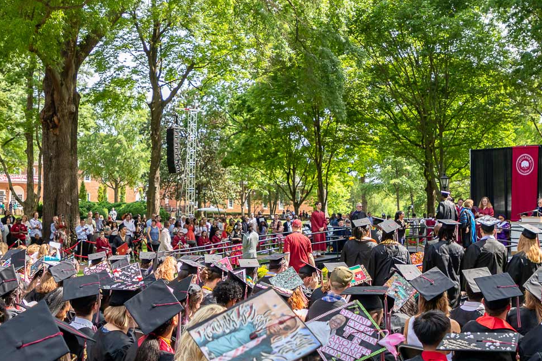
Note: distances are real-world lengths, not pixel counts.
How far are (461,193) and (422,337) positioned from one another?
44854 mm

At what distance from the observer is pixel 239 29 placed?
639 inches

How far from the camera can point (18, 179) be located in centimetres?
6965

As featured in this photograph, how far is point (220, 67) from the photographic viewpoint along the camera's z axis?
1032 inches

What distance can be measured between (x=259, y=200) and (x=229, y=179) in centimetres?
1494

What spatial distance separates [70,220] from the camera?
1637cm

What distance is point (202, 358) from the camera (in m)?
3.06

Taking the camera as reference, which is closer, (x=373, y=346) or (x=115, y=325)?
(x=373, y=346)

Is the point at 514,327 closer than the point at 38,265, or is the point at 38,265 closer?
the point at 514,327

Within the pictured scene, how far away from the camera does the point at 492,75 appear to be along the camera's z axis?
23.3 metres

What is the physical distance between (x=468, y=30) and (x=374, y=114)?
5417 mm

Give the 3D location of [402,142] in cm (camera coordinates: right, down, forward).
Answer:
(558, -161, 2645)

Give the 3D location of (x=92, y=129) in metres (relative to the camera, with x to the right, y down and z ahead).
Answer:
(-13.14, -3.78, 44.83)

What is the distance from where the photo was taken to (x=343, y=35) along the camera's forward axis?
19.2m

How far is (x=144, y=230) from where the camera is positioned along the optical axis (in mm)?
25419

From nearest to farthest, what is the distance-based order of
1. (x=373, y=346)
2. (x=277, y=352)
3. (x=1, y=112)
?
(x=277, y=352) < (x=373, y=346) < (x=1, y=112)

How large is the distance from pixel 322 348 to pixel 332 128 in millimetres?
26208

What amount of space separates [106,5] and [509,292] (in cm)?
937

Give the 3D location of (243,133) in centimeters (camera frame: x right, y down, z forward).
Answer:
(-146, -249, 3271)

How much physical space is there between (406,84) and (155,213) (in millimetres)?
11555

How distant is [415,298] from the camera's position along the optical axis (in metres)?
5.45

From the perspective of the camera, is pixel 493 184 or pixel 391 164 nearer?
pixel 493 184

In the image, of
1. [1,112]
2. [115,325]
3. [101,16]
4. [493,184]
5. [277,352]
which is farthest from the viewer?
[1,112]
